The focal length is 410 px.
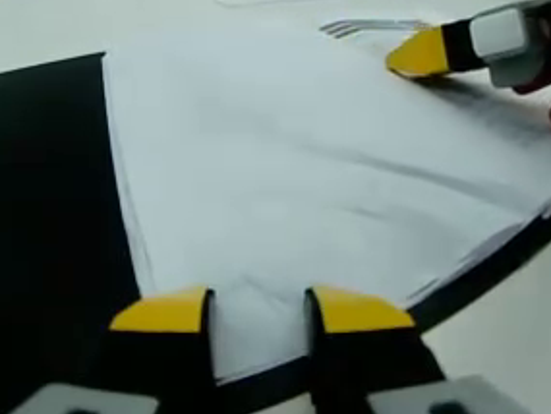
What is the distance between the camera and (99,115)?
230 mm

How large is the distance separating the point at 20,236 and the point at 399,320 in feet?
0.48

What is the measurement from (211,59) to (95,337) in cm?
22.5

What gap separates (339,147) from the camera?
0.628ft

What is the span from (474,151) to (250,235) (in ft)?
0.38

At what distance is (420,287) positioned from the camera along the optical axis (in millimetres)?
132

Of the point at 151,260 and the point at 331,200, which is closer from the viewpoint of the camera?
the point at 151,260

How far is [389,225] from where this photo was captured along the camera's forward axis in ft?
0.50

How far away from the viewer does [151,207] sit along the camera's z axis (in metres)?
0.16

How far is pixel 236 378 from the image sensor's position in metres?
0.11

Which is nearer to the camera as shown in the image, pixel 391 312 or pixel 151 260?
pixel 391 312

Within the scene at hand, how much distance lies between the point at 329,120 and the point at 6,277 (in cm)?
17.1

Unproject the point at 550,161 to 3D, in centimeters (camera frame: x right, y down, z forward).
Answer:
(14.0, -1.4, 17.4)

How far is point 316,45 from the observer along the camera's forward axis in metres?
0.30

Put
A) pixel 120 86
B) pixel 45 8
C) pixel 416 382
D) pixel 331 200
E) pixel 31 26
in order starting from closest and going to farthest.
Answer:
pixel 416 382, pixel 331 200, pixel 120 86, pixel 31 26, pixel 45 8

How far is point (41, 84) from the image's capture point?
268 mm

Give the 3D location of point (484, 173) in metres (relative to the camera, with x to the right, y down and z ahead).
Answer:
(0.096, -0.011, 0.171)

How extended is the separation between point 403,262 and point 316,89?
0.443ft

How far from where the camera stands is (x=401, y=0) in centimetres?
46.9

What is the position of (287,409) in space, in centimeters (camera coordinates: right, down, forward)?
(0.4, 5.8, 10.6)

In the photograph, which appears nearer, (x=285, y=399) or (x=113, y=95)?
(x=285, y=399)

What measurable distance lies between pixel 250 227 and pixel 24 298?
90mm

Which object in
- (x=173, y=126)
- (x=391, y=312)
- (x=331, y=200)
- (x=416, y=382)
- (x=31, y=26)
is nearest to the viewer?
(x=416, y=382)
